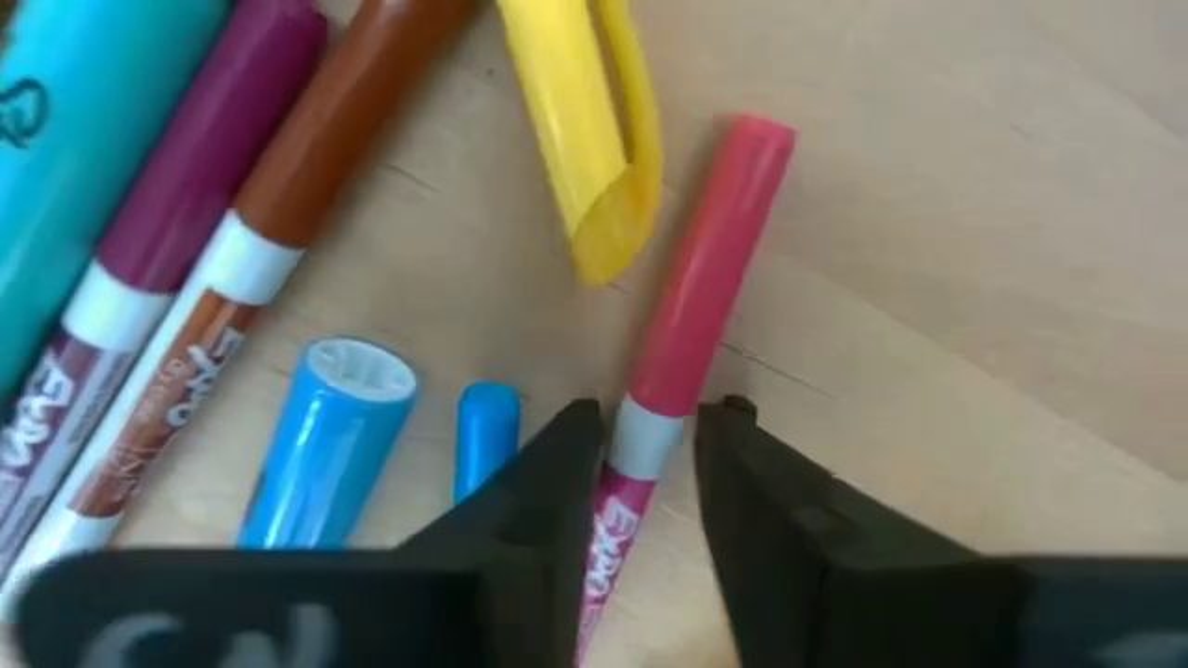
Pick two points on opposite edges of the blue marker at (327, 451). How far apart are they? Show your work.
Real span ≈ 1.7 cm
Edge pixels: (275, 434), (380, 470)
Apparent span = √((380 - 275)² + (470 - 434)²) = 111 px
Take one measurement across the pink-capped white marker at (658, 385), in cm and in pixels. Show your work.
Real span ≈ 1.1 cm
Edge pixels: (633, 376), (696, 400)
Apparent span = √((696 - 633)² + (400 - 376)²) = 67 px
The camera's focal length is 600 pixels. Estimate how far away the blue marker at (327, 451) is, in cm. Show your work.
Distance from the camera = focal length · real span / apparent span = 600 · 1.7 / 111 = 9.2 cm
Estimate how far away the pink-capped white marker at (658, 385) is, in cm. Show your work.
Distance from the camera = focal length · real span / apparent span = 600 · 1.1 / 67 = 9.9 cm
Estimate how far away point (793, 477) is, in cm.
7.4
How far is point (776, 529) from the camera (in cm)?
7.0
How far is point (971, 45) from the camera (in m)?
0.096
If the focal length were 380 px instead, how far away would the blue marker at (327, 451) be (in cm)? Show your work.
Distance from the camera = focal length · real span / apparent span = 380 · 1.7 / 111 = 5.8 cm
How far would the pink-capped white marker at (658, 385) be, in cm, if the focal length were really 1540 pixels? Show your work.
Distance from the camera = focal length · real span / apparent span = 1540 · 1.1 / 67 = 25.3 cm
